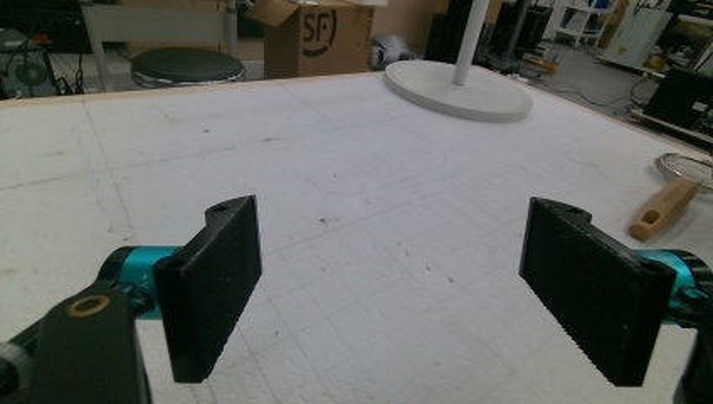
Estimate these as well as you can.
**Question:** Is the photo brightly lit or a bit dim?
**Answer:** A bit dim

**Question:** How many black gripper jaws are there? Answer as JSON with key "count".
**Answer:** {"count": 2}

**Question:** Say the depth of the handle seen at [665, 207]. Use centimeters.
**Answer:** Roughly 30.5 cm from the viewpoint.

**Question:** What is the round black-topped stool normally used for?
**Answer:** Sitting on

